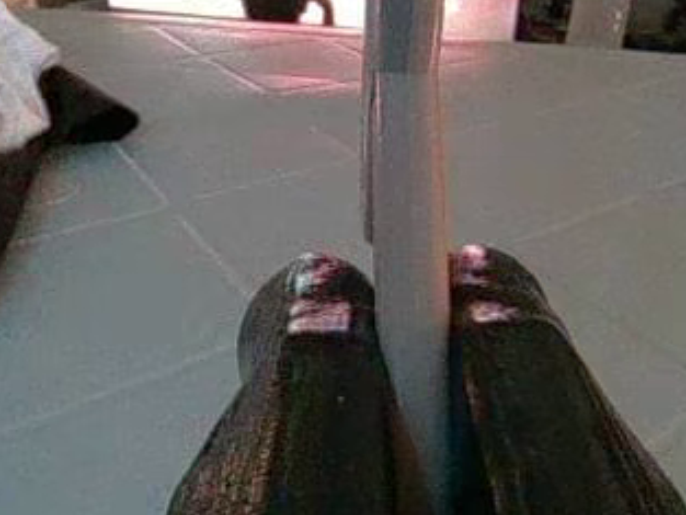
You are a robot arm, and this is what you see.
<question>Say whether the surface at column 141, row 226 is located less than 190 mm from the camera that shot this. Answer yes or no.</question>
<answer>No</answer>
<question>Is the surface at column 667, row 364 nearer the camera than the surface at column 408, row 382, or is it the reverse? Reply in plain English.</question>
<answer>For the surface at column 667, row 364 versus the surface at column 408, row 382, closer to the camera is the surface at column 408, row 382.</answer>
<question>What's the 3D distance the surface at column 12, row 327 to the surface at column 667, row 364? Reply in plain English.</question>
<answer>The actual distance between the surface at column 12, row 327 and the surface at column 667, row 364 is close to 219 mm.</answer>
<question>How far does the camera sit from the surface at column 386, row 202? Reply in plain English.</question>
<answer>The surface at column 386, row 202 sits 85 mm from the camera.</answer>
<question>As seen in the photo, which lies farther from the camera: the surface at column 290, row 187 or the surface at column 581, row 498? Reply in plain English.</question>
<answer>Comparing the surface at column 581, row 498 and the surface at column 290, row 187, the more distant object is the surface at column 290, row 187.</answer>
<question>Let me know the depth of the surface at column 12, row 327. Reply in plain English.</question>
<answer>The camera's distance to the surface at column 12, row 327 comes out to 294 mm.</answer>
